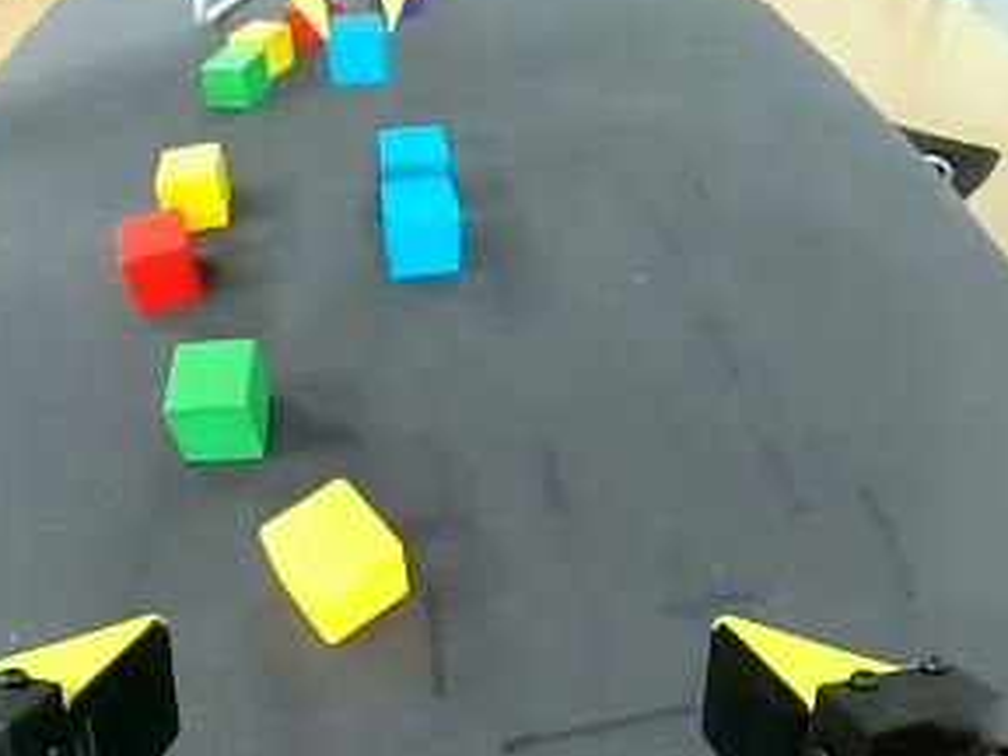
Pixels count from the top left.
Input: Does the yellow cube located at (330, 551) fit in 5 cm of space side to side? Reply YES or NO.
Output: YES
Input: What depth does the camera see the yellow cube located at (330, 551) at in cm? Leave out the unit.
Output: 19.3
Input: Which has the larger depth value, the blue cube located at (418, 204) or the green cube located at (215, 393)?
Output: blue cube
